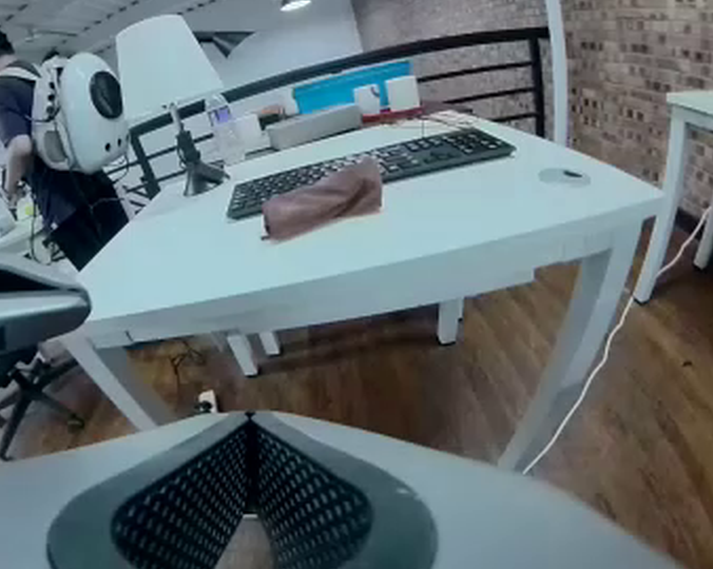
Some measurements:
point (x=410, y=302) camera depth (centimetres):
33
camera range to the cloth at pixel (x=319, y=201) (centimetres):
37
depth reading for point (x=475, y=180) (centimetres):
41
